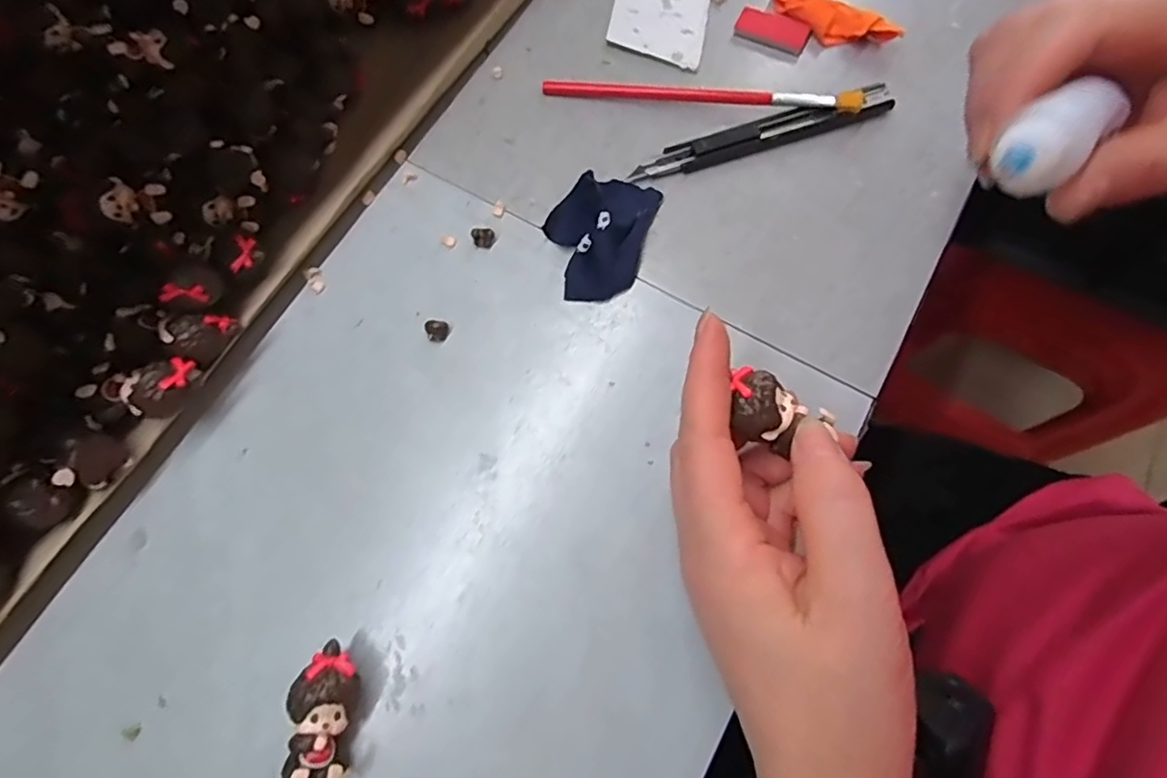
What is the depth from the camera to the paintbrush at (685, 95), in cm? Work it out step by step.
Edge pixels: (542, 91), (867, 101)
True size across the line of sight ≈ 17.4 cm
Apparent size = sqrt((867 - 542)^2 + (101 - 91)^2) = 325 px
Focal length ≈ 600 px
Distance = focal length * true size / apparent size = 600 * 17.4 / 325 = 32.1 cm
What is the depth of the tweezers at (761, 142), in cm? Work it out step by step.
Edge pixels: (627, 177), (892, 98)
True size across the line of sight ≈ 14.4 cm
Apparent size = sqrt((892 - 627)^2 + (177 - 98)^2) = 277 px
Distance = focal length * true size / apparent size = 600 * 14.4 / 277 = 31.2 cm
